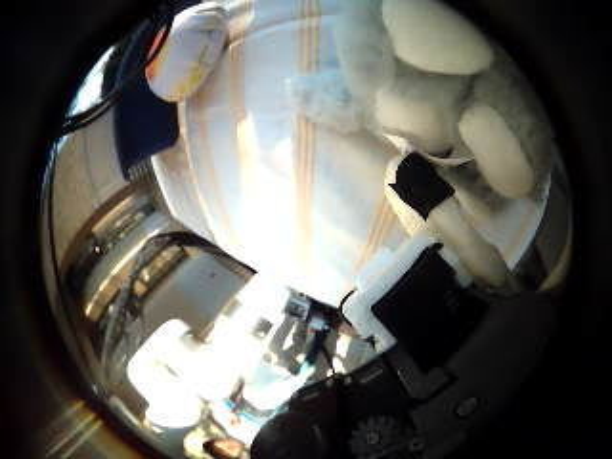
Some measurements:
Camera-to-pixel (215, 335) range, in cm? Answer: around 19.4 centimeters
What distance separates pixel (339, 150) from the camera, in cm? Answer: around 8.6 centimeters
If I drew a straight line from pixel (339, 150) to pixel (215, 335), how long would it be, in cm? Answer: around 32.7 centimeters
